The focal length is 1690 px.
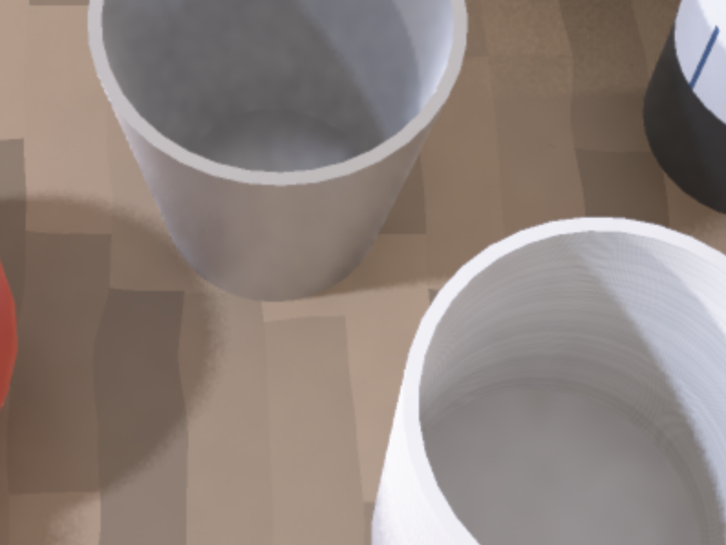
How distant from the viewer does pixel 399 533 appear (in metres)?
0.35

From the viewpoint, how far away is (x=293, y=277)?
1.356 ft

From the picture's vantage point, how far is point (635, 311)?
37.2 cm

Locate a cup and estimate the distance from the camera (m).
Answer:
(277, 66), 0.437 m

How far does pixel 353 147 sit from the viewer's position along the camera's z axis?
0.45 m

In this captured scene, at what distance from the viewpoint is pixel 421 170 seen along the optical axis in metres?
0.45
